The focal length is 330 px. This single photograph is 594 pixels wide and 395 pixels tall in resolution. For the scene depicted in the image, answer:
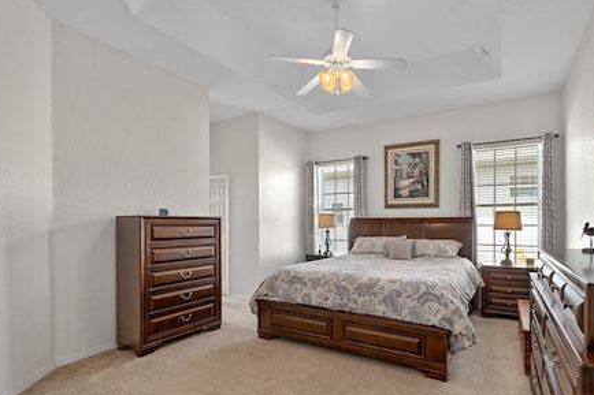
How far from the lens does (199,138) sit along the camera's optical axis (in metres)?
4.50

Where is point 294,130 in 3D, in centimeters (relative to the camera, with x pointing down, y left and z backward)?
(-116, -4, -614)

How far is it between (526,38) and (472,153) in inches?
73.8

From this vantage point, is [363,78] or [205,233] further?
[363,78]

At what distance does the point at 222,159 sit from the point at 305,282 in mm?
3293

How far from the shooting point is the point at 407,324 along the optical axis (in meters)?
2.46

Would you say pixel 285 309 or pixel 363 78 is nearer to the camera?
pixel 285 309

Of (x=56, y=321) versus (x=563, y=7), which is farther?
(x=56, y=321)

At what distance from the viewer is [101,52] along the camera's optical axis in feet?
12.1

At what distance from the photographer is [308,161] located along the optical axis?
6220 millimetres

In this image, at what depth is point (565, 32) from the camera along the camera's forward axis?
2741mm

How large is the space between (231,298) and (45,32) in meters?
3.81

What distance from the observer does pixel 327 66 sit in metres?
3.10

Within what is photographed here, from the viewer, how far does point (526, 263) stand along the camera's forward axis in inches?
154

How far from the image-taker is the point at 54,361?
3.03 m

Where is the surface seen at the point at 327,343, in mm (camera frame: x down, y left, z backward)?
(1366, -301, -2907)

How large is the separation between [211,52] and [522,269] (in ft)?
14.1

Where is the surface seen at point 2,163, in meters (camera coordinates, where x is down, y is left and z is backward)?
(-0.20, 1.97, -2.68)

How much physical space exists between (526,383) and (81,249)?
3.97 m

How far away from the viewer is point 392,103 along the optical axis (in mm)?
4705

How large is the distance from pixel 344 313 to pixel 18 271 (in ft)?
8.25

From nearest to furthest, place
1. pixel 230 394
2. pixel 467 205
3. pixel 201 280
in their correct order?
pixel 230 394 → pixel 201 280 → pixel 467 205

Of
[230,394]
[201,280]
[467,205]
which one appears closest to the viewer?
[230,394]
